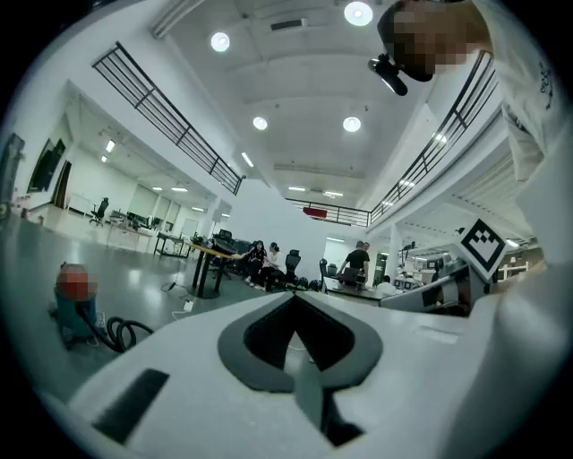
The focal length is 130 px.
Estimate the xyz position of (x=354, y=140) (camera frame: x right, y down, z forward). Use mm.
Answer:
(2626, -3540, 4649)

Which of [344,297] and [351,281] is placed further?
[351,281]

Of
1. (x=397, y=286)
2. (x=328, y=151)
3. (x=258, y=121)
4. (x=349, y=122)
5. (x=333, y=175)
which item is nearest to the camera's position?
(x=397, y=286)

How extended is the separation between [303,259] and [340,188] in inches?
236.27

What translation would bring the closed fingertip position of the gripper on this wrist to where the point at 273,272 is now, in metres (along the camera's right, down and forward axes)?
(-0.407, 1.053, 3.038)

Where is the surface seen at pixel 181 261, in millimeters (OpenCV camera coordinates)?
(-3013, 966, 3070)

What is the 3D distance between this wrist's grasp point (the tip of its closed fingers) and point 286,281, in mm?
4140

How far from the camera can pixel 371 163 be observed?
545.9 centimetres

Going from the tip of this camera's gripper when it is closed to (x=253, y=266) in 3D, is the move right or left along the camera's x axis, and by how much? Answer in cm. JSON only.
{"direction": "left", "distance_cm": 94.2}

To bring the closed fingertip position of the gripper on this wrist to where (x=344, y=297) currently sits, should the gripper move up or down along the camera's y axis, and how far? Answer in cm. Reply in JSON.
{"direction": "down", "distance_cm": 56.2}

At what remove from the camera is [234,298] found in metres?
2.035

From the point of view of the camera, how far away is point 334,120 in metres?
4.085

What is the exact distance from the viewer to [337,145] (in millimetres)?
5188

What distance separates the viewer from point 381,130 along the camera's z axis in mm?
3701

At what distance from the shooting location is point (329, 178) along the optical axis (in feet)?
24.998

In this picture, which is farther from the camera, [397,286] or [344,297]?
[397,286]

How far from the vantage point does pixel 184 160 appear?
2986mm

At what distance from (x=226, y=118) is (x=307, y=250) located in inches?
219.69

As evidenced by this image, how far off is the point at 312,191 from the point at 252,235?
5992mm

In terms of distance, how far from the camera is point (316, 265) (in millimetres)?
4171

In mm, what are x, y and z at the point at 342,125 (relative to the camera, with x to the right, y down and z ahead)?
(1984, -3812, 4197)

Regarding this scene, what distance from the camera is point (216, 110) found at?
349.8 cm

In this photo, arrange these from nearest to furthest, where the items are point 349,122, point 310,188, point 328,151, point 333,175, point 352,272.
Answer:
point 352,272, point 349,122, point 328,151, point 333,175, point 310,188

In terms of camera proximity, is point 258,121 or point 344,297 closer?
point 344,297

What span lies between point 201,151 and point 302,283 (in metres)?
5.386

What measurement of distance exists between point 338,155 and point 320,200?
165.01 inches

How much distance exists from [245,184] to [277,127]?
2864 millimetres
